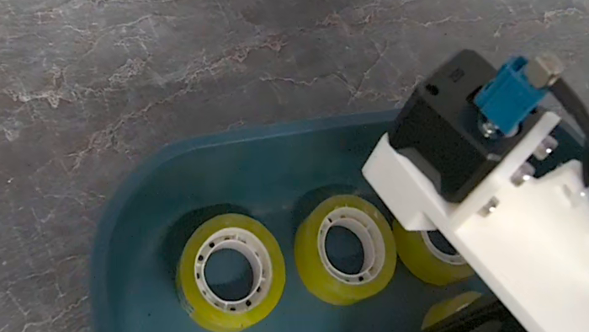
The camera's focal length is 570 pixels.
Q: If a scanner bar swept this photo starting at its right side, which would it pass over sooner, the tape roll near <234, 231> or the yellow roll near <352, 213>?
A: The yellow roll
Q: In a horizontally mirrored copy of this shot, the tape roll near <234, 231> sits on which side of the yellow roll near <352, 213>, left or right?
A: Right
